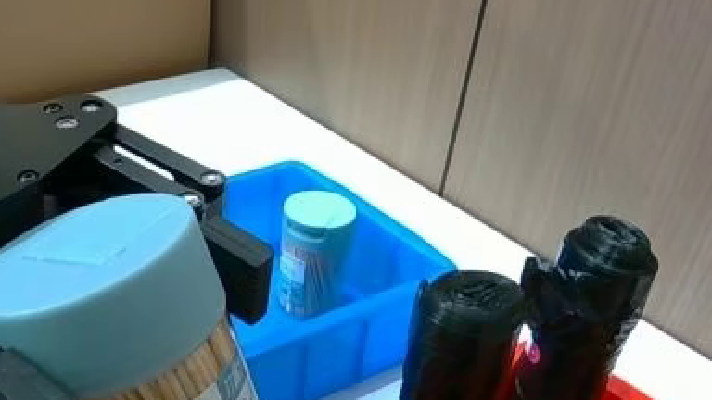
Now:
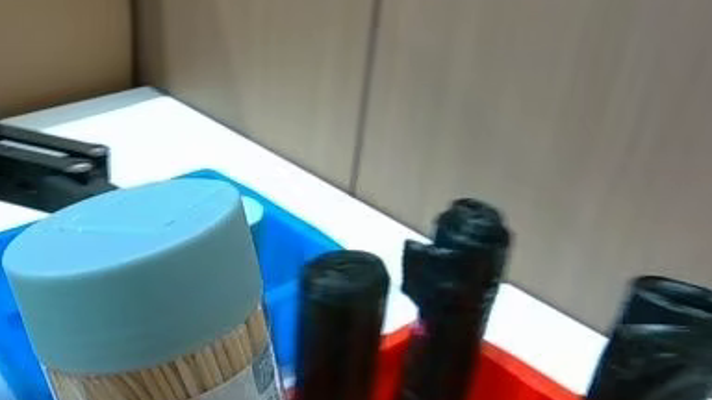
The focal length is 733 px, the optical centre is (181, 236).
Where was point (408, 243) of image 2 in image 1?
[531, 261]
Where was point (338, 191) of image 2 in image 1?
[426, 191]
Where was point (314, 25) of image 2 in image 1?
[413, 13]
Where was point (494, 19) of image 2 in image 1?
[624, 15]
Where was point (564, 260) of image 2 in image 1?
[683, 283]
